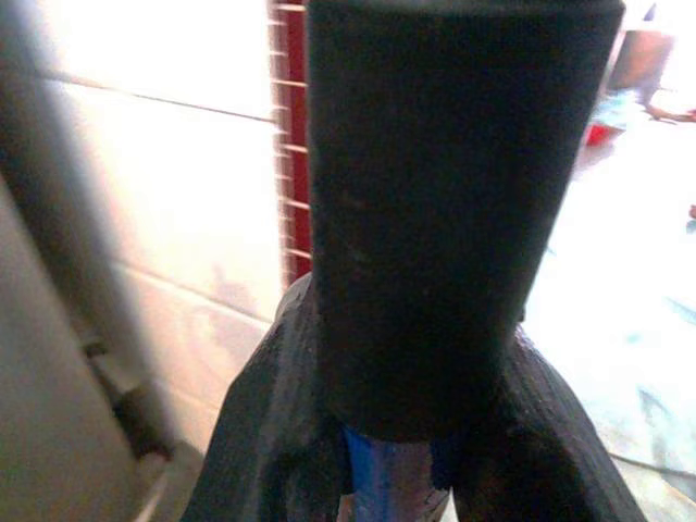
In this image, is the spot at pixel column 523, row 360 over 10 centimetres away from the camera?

no

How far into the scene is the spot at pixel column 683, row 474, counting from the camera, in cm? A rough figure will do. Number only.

83

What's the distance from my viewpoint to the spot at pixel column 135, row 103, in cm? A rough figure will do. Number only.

39

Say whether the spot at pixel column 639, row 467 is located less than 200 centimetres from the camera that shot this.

yes

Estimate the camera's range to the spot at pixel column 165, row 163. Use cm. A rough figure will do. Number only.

41

